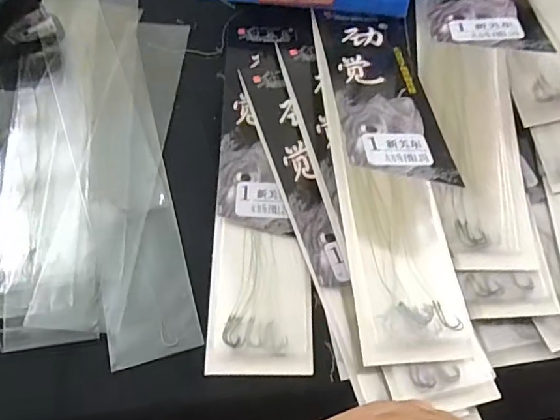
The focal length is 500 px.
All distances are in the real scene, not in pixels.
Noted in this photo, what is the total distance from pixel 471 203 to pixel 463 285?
4.1cm

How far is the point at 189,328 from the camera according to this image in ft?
0.72

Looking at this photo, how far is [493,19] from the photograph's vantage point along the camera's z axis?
8.75 inches

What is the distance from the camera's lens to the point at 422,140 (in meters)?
0.22

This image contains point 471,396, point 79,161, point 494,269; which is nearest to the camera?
point 471,396

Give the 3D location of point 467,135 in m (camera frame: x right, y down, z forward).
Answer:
(0.096, -0.038, 0.257)

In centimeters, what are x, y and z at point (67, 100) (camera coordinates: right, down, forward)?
(-12.0, -6.2, 28.2)

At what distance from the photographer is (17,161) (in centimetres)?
25.9

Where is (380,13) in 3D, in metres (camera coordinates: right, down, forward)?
(0.057, -0.111, 0.282)

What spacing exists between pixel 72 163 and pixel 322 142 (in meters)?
0.13

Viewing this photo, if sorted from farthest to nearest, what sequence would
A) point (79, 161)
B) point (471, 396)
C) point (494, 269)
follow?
point (79, 161), point (494, 269), point (471, 396)

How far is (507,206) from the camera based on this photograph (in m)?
0.23

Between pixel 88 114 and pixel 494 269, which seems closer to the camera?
pixel 494 269

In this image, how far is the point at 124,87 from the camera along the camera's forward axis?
11.34 inches

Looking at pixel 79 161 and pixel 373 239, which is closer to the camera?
pixel 373 239

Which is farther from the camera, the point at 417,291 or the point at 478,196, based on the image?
the point at 478,196

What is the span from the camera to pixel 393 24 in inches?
11.07

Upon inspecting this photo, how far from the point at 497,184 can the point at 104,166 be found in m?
0.20

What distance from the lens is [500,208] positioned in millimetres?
235

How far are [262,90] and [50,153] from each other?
0.12 m

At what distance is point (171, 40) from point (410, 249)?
192 millimetres

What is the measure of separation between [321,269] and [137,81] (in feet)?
0.52

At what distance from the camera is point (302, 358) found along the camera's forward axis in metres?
0.22
